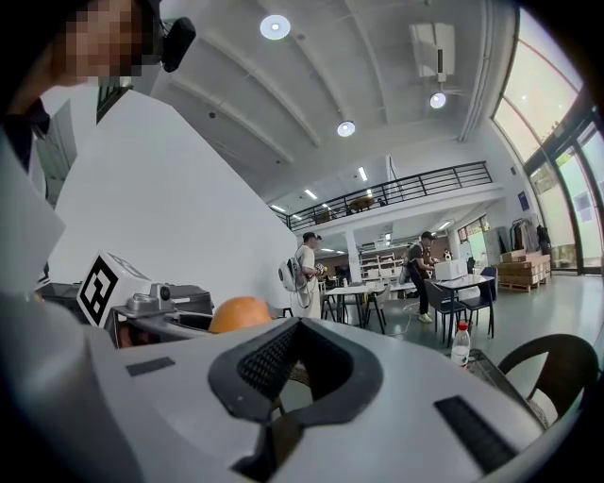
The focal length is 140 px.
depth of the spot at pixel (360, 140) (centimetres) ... 417.9
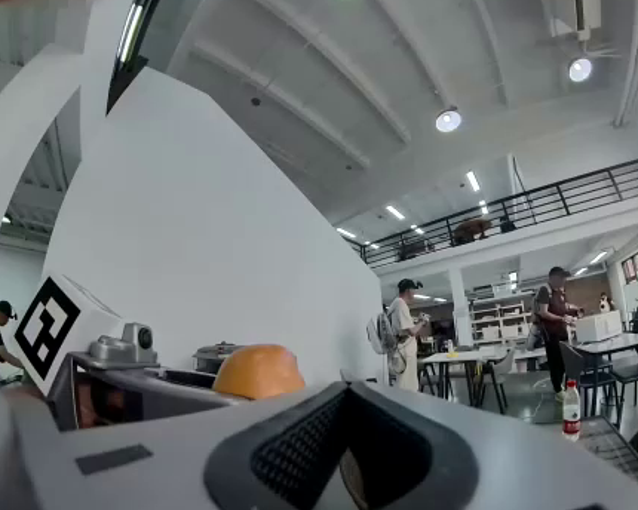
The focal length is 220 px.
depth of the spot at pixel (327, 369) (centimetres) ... 214.0
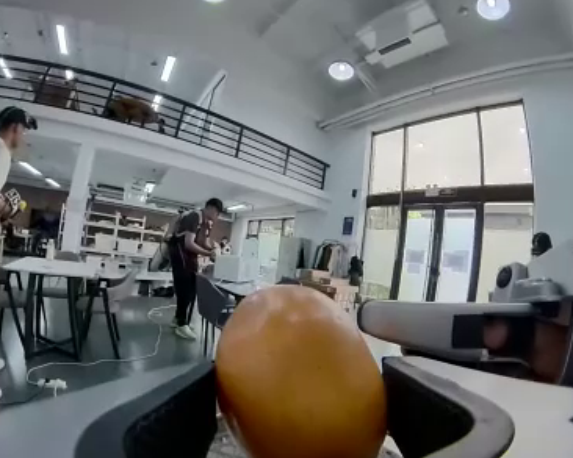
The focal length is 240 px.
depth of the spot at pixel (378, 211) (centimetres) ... 502.4
